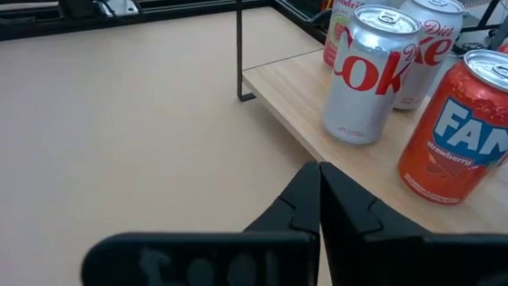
the white can at x=379, y=41 length estimate ... 13 centimetres
far object the white can at x=379, y=41 vs the orange-red Fanta strawberry can at x=485, y=104 ... the white can
true width of the white can at x=379, y=41 ... 6 centimetres
